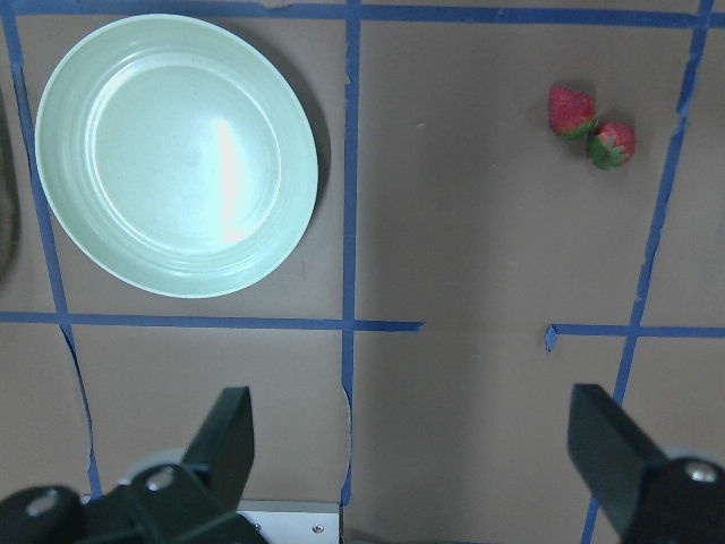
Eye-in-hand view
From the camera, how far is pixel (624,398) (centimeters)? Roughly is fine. That's 47 cm.
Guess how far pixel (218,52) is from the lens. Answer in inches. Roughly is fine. Roughly 14 in from the viewpoint.
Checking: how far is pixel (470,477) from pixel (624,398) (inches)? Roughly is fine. Straight line: 6 in.
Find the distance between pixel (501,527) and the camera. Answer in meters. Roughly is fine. Roughly 0.52 m.
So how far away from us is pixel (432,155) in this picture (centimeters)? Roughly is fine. Roughly 39 cm from the viewpoint.
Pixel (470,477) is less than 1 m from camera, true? Yes.
